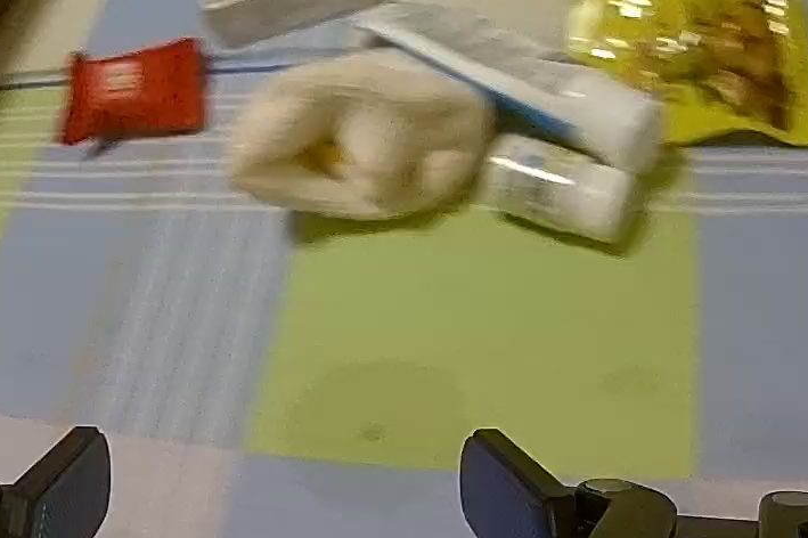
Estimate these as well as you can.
**Question:** Sliding the green packet at (727, 47) straight sideways out of the frame, which way is the shorter trip, right or left?
**Answer:** Right

**Question:** If the robot shifts sideways to the camera's right, does it go toward or away from the green packet at (727, 47)?
**Answer:** Toward

